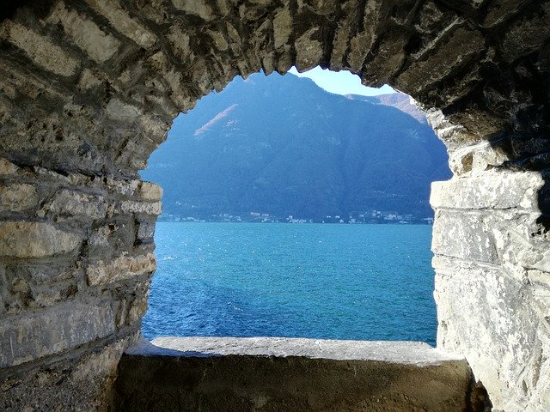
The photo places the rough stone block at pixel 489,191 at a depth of 171 cm.
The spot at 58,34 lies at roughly 167 cm from the camera.
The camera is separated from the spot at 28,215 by 168 cm.
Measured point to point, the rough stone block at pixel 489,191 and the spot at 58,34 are 143 cm apart.
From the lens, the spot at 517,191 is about 170 cm away.
